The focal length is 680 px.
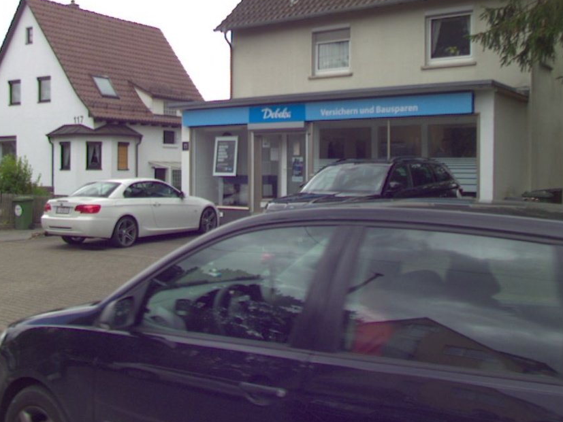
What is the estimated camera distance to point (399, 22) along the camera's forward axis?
17454mm

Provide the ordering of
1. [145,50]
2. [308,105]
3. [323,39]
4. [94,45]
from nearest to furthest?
[308,105]
[323,39]
[94,45]
[145,50]

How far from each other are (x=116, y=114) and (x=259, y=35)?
446 inches

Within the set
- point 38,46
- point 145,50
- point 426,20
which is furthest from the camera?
point 145,50

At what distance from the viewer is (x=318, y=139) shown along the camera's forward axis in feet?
53.7

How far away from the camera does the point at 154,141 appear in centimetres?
3126

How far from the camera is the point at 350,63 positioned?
59.8ft

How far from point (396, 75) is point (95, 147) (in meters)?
15.1

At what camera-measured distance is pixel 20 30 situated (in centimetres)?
3003

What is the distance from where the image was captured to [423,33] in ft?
56.3

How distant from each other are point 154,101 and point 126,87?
5.23 ft

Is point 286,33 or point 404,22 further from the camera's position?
point 286,33

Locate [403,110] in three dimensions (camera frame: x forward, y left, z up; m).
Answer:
(14.77, -2.57, 2.11)

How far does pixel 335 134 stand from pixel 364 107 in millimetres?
4957

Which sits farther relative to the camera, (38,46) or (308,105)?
(38,46)

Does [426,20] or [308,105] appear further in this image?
[426,20]

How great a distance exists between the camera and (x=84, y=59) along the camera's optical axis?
3001 centimetres

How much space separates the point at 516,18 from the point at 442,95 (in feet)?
6.53

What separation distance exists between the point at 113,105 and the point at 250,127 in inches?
567

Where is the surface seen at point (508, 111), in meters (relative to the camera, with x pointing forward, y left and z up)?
(14.78, -4.73, 2.06)

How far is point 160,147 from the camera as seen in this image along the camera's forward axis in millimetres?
31582

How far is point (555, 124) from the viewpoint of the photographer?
17.9m

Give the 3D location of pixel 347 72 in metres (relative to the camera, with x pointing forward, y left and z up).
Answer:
(18.47, -1.75, 3.66)
